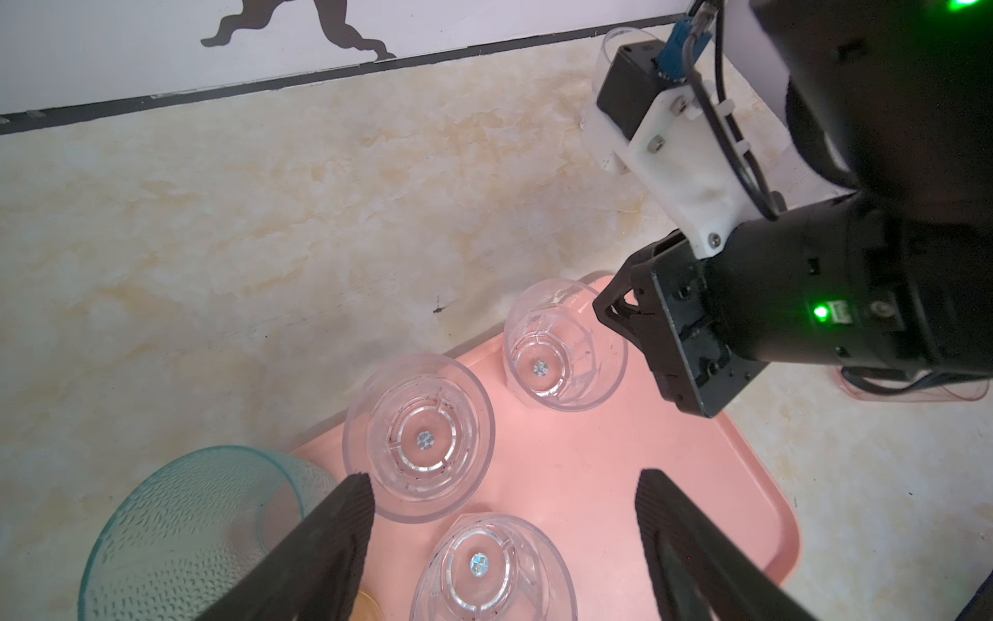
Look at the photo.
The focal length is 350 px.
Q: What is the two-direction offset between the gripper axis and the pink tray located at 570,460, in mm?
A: right: 59 millimeters / down: 156 millimeters
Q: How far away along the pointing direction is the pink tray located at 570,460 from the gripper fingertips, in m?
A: 0.14 meters
